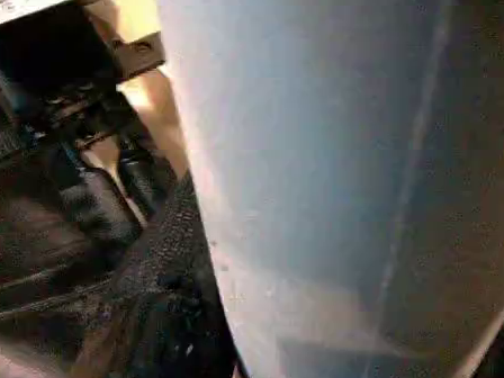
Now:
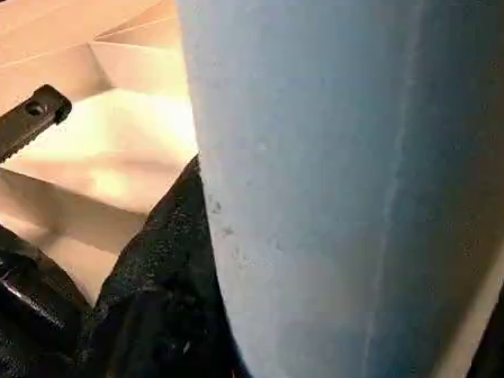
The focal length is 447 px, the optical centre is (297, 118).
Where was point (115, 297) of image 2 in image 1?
on the gripper
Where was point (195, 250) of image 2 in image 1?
on the gripper
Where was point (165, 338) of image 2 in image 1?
on the gripper
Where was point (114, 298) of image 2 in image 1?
on the gripper
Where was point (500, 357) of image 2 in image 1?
on the gripper
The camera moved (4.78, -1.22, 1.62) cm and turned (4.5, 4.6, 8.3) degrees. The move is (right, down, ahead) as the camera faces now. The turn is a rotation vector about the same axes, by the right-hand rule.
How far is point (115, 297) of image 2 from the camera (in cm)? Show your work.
Match in image 1: it moves with the camera, so can't triangulate
Estimated depth ≈ 6.7 cm
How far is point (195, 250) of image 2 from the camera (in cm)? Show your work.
Match in image 1: it moves with the camera, so can't triangulate
Estimated depth ≈ 7.5 cm
